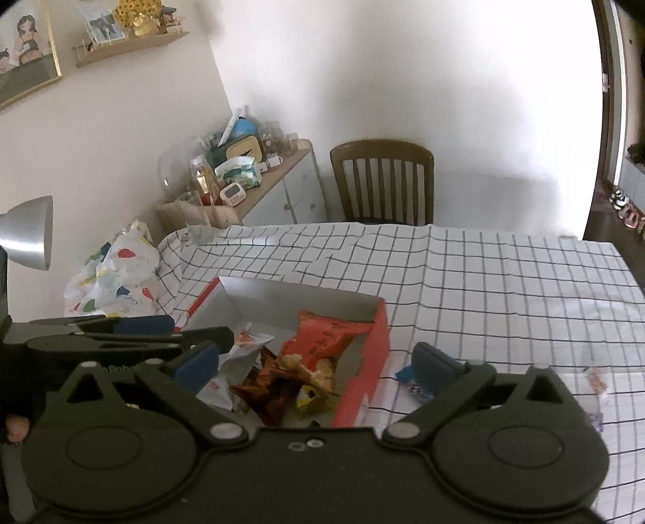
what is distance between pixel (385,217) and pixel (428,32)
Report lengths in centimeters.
82.0cm
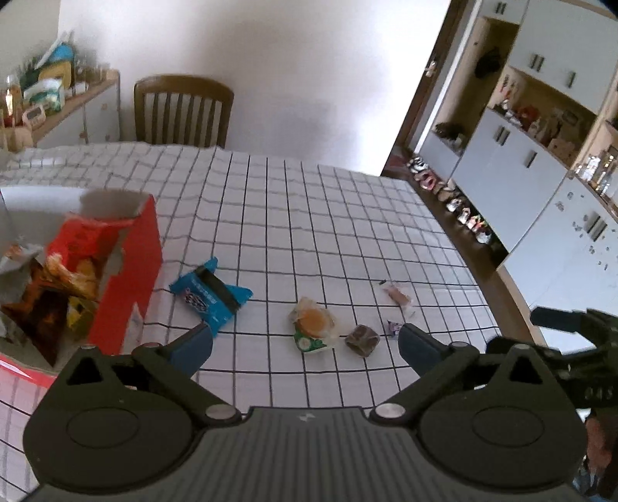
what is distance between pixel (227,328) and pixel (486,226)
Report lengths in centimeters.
240.2cm
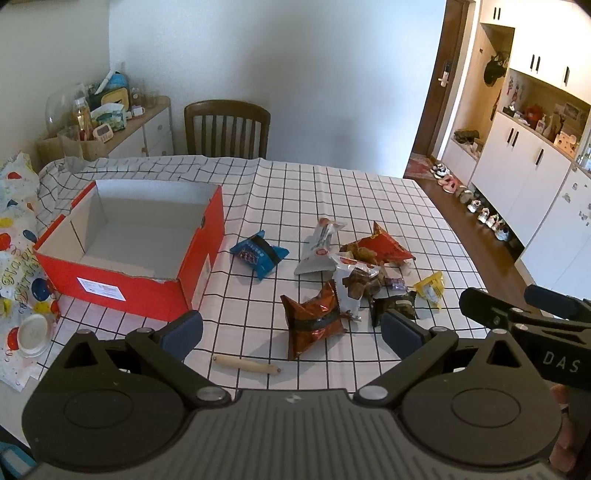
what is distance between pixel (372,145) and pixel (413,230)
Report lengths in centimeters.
92.2cm
